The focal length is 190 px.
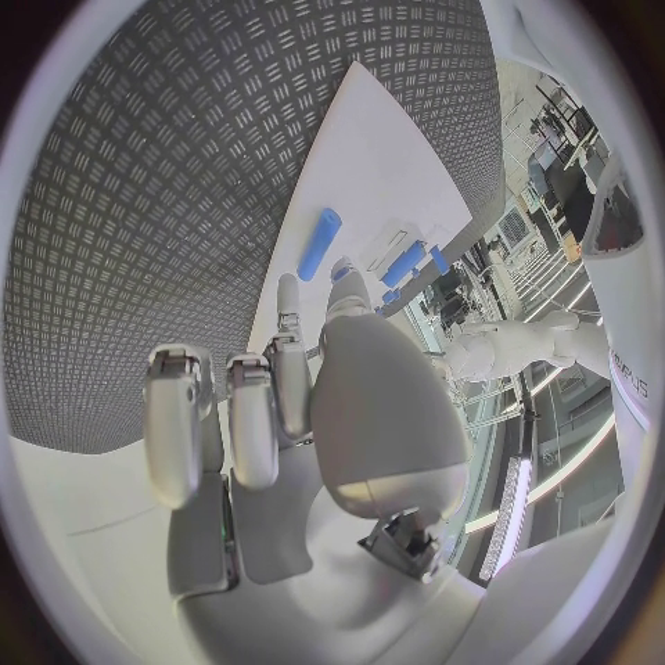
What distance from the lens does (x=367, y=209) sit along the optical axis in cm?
13.9

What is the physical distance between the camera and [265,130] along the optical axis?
0.207 feet

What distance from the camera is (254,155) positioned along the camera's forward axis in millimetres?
70

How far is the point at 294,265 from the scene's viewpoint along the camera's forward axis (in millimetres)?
149

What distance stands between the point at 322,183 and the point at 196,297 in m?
0.111

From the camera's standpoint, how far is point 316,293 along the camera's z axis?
21.0 centimetres

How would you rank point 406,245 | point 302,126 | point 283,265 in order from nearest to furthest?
point 302,126 < point 283,265 < point 406,245

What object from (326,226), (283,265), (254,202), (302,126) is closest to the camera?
(302,126)

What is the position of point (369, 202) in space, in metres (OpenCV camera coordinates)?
(0.034, -0.082, 0.133)

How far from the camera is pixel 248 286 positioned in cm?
14.7

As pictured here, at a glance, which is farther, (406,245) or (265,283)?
(406,245)

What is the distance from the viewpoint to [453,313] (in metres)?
1.588

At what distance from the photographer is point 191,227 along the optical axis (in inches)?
3.14

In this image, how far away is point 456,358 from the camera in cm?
35.8

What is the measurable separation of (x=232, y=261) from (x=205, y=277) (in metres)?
0.022

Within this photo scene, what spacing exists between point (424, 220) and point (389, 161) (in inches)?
4.85

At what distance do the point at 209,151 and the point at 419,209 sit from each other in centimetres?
19.7

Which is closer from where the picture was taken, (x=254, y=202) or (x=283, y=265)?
(x=254, y=202)

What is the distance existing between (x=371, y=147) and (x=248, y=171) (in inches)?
2.92

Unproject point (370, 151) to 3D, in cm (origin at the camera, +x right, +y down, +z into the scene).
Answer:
(2.8, -9.0, 9.4)

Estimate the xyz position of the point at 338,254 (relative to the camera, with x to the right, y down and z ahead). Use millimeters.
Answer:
(12, -59, 171)

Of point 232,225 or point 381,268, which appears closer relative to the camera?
point 232,225

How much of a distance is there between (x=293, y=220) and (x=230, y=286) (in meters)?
0.064
